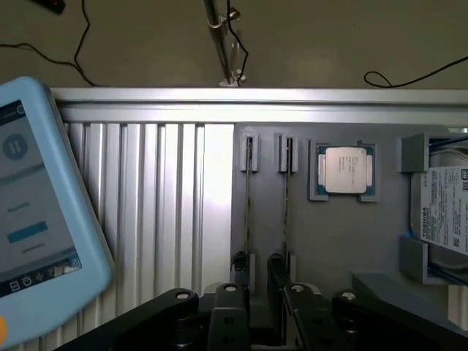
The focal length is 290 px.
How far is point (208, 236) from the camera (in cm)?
28.6
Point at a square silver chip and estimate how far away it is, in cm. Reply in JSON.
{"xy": [345, 169], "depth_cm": 26.1}
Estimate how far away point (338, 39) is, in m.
1.123
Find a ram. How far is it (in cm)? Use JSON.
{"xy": [248, 198], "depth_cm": 27.8}
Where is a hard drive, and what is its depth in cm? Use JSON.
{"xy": [442, 212], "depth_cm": 21.7}
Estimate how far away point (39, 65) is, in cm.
116.3
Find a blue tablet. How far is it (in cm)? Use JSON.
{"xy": [29, 219], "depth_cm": 26.2}
